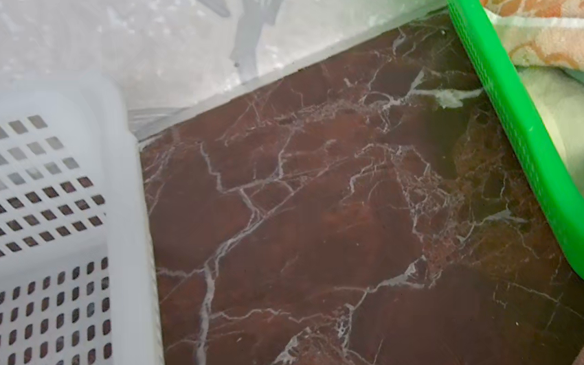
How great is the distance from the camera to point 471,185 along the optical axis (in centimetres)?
33.1

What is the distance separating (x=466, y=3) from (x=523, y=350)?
0.209 metres

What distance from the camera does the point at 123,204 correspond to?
0.830 ft

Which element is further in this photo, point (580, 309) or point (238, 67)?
point (238, 67)

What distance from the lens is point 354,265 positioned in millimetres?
319

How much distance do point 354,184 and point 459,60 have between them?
0.153 metres

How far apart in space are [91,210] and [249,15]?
0.200 metres

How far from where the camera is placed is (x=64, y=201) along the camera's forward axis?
1.171ft

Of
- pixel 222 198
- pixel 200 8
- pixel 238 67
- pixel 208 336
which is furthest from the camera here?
pixel 238 67

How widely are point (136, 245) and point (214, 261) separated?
0.119 meters

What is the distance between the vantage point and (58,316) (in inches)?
13.71

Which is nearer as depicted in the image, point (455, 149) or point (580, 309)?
point (580, 309)

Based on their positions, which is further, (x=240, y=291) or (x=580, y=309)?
(x=240, y=291)

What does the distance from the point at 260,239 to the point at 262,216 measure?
0.062 feet

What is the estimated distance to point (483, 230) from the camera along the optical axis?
1.008ft

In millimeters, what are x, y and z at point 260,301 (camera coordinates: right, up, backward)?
(-19, -76, -323)

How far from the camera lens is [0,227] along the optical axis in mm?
362

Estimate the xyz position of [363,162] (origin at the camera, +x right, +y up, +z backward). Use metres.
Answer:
(0.057, 0.014, -0.370)

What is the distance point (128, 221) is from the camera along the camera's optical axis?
24.6 centimetres

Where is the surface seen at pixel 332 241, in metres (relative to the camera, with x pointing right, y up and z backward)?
(0.030, -0.040, -0.335)

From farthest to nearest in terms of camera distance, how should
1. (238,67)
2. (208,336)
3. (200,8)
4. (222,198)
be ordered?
(238,67), (200,8), (222,198), (208,336)

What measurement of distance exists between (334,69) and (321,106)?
4.2cm

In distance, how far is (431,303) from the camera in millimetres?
287
